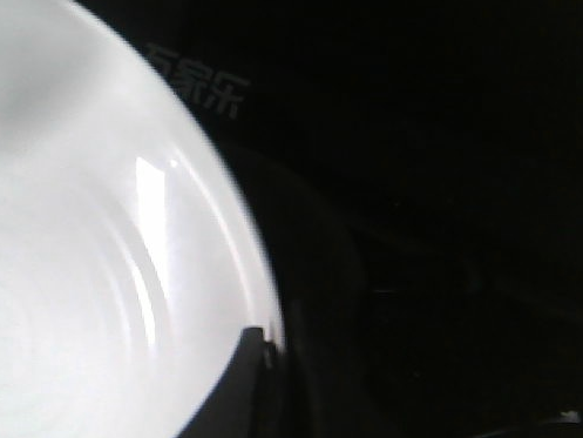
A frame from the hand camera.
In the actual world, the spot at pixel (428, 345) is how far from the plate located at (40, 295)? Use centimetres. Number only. 11.5
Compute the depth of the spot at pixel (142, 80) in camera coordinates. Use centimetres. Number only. 12.5
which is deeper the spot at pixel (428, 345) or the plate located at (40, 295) spot at pixel (428, 345)
